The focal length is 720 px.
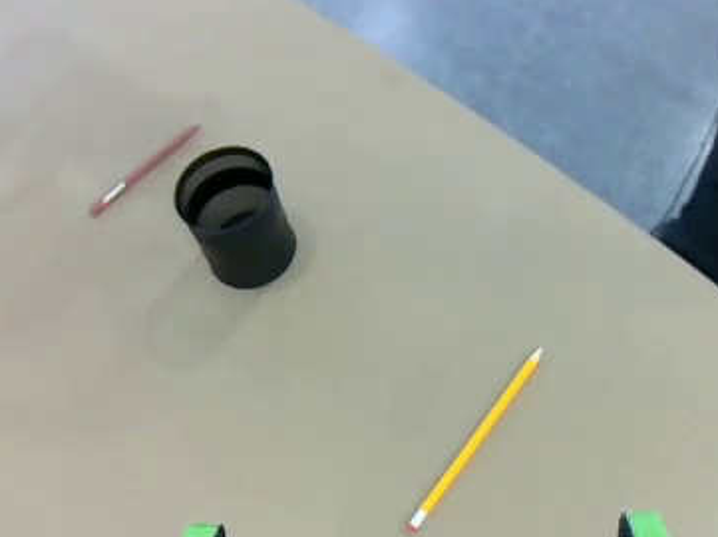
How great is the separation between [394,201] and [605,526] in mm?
338

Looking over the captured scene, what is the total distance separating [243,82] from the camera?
0.76 meters

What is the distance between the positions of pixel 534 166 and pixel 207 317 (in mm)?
329

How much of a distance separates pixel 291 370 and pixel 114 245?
0.23 metres

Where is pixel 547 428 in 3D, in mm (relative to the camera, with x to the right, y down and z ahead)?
(148, 125, 544)

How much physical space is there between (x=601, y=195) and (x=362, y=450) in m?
1.37

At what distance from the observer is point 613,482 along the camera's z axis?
0.52 meters

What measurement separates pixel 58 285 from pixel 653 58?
6.002 feet

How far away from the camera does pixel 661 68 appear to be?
1.92 m

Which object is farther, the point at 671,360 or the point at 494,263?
the point at 494,263

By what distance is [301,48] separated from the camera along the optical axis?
0.77m

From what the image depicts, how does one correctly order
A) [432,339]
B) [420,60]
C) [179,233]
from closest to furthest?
[432,339] → [179,233] → [420,60]

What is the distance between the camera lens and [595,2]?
2.07 metres

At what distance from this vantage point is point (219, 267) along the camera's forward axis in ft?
1.99

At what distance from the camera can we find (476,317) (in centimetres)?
59.7

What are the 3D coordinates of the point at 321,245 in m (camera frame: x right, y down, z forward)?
(-0.034, -0.021, 0.646)

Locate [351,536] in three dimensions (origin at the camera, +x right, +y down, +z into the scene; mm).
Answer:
(-8, 202, 521)

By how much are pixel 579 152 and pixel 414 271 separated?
1.33 m

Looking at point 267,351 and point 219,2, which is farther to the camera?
point 219,2

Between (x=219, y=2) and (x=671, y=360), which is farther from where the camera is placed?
(x=219, y=2)

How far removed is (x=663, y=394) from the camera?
54.4 cm

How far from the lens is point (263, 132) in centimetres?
71.7

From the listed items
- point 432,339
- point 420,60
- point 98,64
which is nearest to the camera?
point 432,339
